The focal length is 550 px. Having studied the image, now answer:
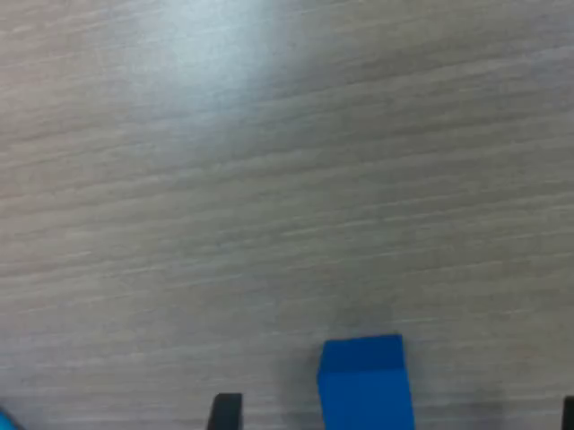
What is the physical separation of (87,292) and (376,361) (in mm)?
103

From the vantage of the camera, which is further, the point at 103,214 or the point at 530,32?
the point at 103,214

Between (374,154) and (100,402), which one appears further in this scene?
(100,402)

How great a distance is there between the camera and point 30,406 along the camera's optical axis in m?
0.204

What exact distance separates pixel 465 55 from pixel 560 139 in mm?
37

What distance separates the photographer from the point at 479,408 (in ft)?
0.581

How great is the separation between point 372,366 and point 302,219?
5.0 centimetres

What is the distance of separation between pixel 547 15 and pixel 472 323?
93mm

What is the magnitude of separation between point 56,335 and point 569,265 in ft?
0.565

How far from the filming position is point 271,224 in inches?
7.03

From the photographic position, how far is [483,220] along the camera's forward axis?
6.60 inches

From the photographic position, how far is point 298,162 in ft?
0.571

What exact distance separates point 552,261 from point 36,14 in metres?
0.180

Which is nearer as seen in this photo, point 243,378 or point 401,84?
point 401,84

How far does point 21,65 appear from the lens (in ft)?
0.603

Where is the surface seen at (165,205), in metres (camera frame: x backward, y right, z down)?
(-0.184, -0.040, -0.004)

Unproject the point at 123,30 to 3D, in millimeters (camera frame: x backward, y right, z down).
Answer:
(-176, -52, -59)

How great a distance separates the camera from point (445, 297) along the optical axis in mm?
173

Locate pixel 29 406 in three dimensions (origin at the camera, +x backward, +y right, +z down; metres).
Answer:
(-0.205, -0.095, 0.070)

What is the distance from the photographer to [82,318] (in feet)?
0.640

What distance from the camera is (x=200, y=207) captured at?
18.2cm
